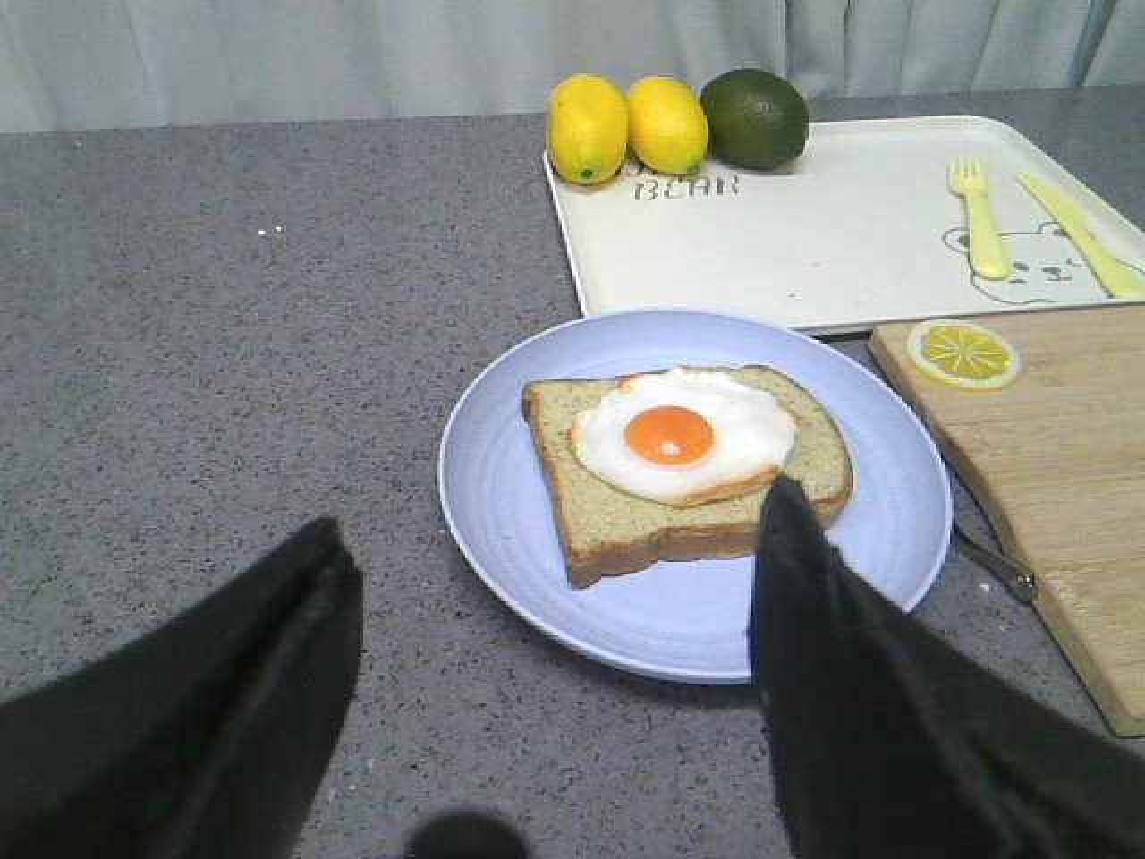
[request] To centre the white tray @ (836,242) in a zoomed-in view, which direction should the view window pan, right or left?
[reply] right
[request] Does the white tray @ (836,242) come before or after the image centre in a left-to-right scan?
[reply] after
